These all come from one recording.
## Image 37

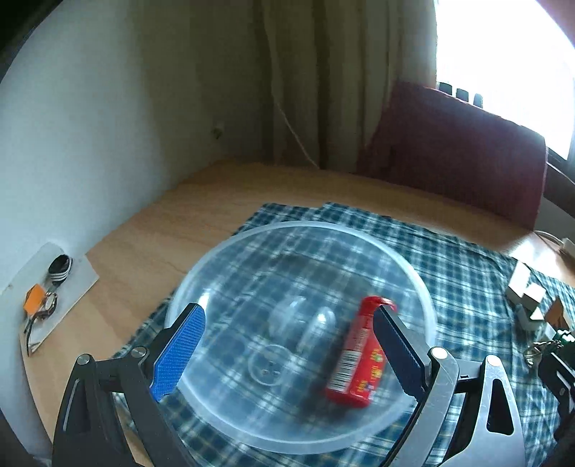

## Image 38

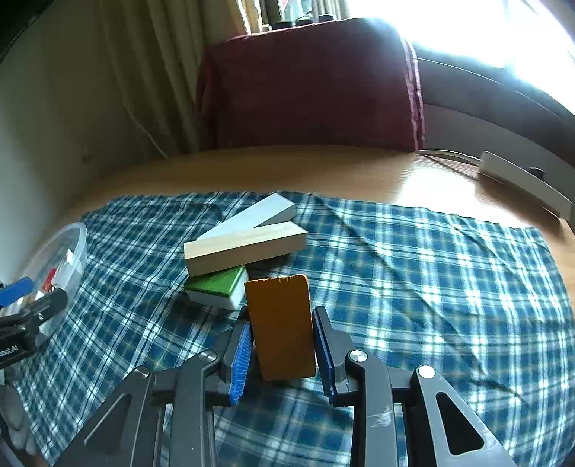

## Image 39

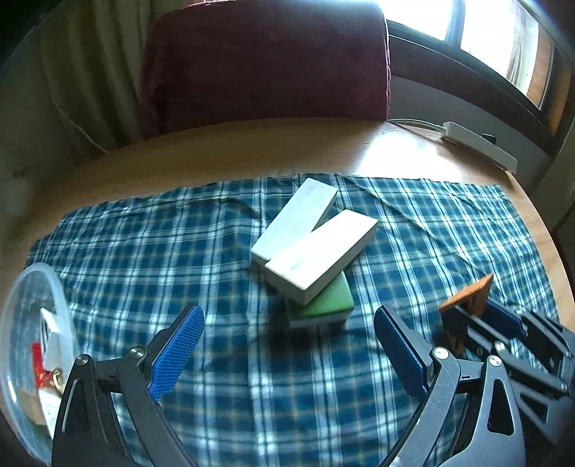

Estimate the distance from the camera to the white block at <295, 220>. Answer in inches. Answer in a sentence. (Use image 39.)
The distance from the camera to the white block at <295, 220> is 6.5 inches.
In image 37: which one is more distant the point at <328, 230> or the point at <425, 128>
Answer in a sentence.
Between the point at <425, 128> and the point at <328, 230>, the one that lies farther from the camera is the point at <425, 128>.
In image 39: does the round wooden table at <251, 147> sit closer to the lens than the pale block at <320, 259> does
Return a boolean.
False
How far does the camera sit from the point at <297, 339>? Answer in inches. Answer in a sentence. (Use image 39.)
Looking through the camera, the point at <297, 339> is about 5.0 inches away.
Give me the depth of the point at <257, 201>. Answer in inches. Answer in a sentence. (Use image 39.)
By my estimate, the point at <257, 201> is 7.5 inches from the camera.
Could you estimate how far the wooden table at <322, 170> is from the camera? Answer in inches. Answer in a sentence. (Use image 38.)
The camera sees the wooden table at <322, 170> at a depth of 11.2 inches.
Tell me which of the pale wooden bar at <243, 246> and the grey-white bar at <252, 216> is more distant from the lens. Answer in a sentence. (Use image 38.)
Out of the pale wooden bar at <243, 246> and the grey-white bar at <252, 216>, the one further from the camera is the grey-white bar.
